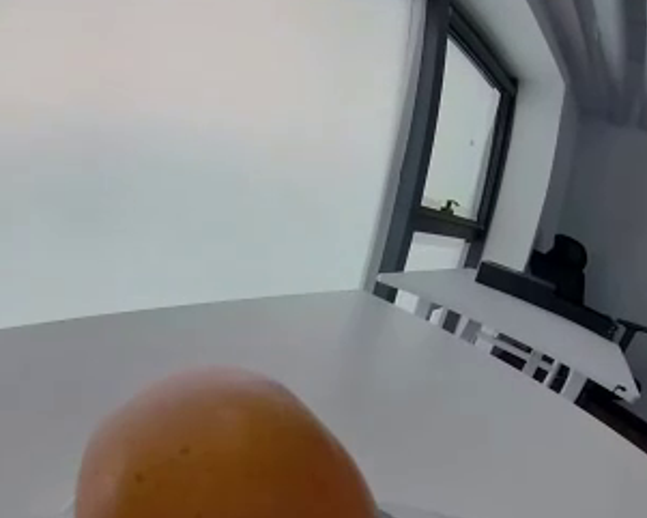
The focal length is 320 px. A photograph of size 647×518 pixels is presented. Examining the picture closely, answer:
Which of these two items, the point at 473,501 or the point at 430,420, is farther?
the point at 430,420

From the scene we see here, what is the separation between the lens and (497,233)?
1842 millimetres

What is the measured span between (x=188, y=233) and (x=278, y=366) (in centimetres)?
52.8

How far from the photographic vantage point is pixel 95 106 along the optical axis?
52.0 centimetres

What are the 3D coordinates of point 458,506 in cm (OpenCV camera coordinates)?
(10.6, 16.4, 18.7)

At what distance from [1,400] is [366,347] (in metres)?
0.385

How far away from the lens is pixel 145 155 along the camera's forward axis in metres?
0.615

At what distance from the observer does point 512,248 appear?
1.797 m

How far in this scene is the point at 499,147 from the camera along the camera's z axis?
177.5cm

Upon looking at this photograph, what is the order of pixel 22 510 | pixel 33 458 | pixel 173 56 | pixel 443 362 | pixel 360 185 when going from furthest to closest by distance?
pixel 360 185
pixel 173 56
pixel 443 362
pixel 33 458
pixel 22 510

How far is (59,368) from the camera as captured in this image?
0.707 ft

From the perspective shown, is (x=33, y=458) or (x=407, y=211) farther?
(x=407, y=211)

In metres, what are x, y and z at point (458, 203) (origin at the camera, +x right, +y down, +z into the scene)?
(0.667, -0.288, 1.668)

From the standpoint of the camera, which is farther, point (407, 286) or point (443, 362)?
point (407, 286)

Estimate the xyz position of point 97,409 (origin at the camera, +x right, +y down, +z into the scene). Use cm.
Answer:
(-16.8, 10.8, 18.6)

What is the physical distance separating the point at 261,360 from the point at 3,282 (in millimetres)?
558

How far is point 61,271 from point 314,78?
0.803 m

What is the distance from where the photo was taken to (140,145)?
1.976 ft

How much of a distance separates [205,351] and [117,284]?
45.6cm

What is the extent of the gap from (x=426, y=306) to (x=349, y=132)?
59.1 centimetres

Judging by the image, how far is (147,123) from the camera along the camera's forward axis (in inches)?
23.77

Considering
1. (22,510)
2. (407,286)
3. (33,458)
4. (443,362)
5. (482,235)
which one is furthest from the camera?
(482,235)

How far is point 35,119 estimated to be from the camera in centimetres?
44.2
